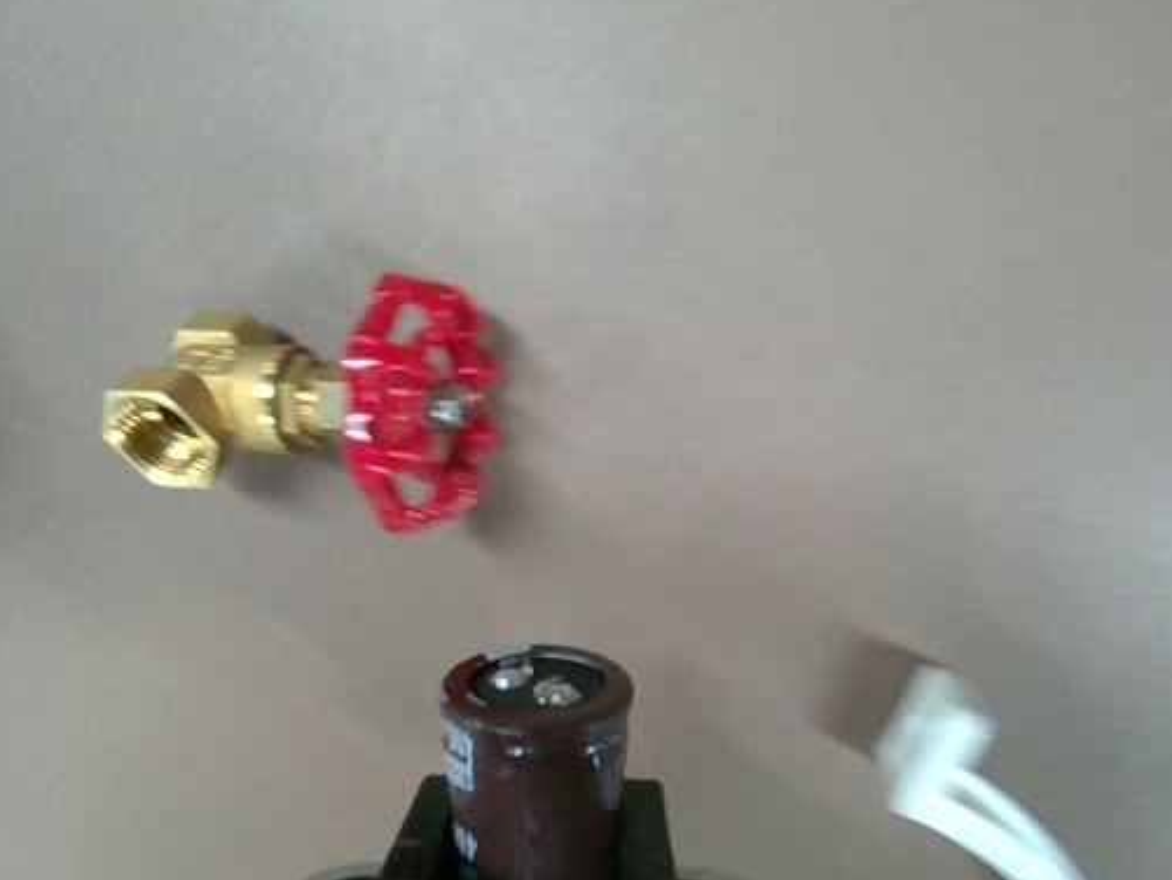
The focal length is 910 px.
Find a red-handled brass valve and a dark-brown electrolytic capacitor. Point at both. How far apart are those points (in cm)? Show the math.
Red-handled brass valve: pixel (368, 406), depth ≈ 16.2 cm
Dark-brown electrolytic capacitor: pixel (536, 768), depth ≈ 12.5 cm
Offset in the image plane ≈ 6.4 cm
Depth offset = 16.2 - 12.5 = 3.7 cm
Total distance = √(offset in the image plane² + depth offset²) = √(6.4² + 3.7²) = 7.4 cm
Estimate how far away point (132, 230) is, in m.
0.21
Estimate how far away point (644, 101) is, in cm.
19.1
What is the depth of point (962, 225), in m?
0.19
